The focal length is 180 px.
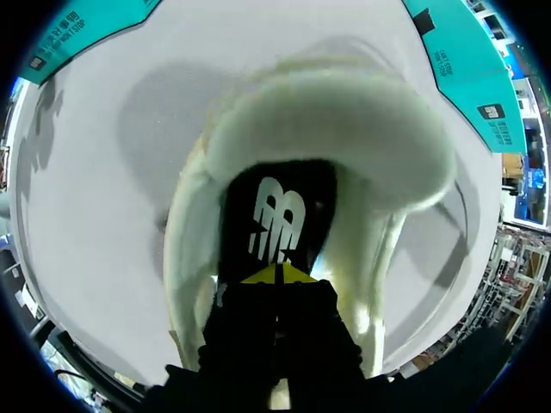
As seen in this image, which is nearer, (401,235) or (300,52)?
(300,52)

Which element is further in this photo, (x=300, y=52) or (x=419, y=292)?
(x=419, y=292)

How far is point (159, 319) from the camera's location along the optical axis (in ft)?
0.423

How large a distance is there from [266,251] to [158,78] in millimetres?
166

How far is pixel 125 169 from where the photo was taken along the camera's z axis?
112 millimetres

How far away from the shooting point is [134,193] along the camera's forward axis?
0.381 ft

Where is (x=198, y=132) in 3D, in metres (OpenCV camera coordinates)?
(-0.060, -0.049, 0.121)

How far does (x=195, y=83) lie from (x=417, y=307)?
0.411 m

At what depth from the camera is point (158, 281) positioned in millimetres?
126

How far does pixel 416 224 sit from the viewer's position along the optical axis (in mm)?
165

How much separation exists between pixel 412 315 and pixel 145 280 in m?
0.373

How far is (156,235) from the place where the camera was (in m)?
0.123

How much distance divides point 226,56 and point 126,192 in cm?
14.3

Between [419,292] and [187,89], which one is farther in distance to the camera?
[419,292]

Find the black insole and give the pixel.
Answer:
(284, 184)

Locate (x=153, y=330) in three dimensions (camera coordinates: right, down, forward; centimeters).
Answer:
(-14.4, 15.2, 12.8)

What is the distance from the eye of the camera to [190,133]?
0.393 ft

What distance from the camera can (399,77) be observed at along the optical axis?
0.143m
